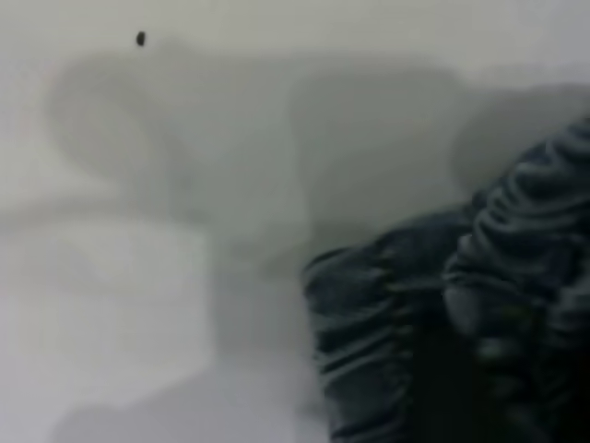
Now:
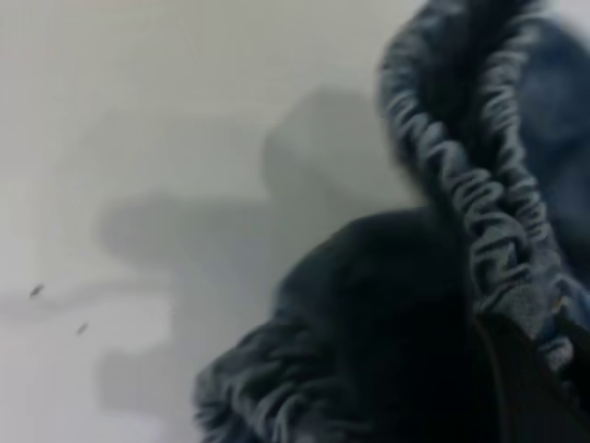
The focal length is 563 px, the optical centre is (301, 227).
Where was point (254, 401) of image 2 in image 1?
on the gripper
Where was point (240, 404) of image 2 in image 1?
on the gripper
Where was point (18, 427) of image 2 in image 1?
[20, 158]
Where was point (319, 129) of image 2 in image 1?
out of view
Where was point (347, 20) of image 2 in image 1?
out of view
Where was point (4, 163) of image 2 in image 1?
out of view
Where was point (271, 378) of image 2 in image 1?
on the gripper
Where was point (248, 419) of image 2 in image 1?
on the gripper
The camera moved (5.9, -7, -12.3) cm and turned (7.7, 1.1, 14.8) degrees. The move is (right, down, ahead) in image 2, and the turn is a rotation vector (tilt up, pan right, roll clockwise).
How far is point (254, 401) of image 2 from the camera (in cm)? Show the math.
Match in image 1: it moves with the camera, so can't triangulate
Depth by eye ≈ 9.2 cm
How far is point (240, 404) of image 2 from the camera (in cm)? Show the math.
Match in image 1: it moves with the camera, so can't triangulate
Depth by eye ≈ 9.2 cm
